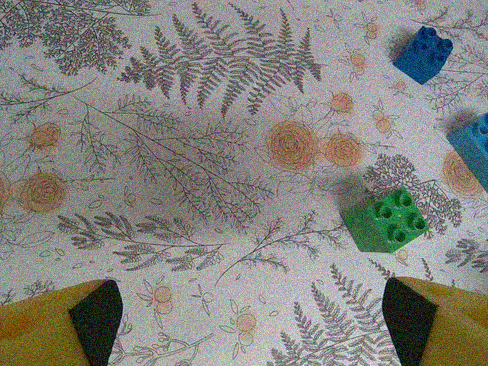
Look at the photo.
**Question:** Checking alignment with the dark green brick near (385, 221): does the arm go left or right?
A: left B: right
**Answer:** B: right

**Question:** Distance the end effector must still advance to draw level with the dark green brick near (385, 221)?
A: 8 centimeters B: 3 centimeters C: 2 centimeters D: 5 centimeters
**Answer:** A: 8 centimeters

